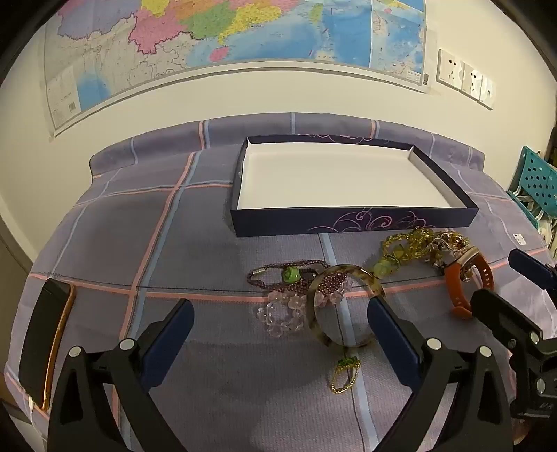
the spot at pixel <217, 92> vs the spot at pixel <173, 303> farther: the spot at pixel <217, 92>
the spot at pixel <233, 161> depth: 299 mm
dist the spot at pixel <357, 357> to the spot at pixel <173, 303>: 142 mm
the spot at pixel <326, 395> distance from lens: 106 mm
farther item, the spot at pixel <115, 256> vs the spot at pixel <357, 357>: the spot at pixel <115, 256>
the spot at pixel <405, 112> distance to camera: 347 mm
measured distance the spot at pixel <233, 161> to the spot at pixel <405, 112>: 388 mm
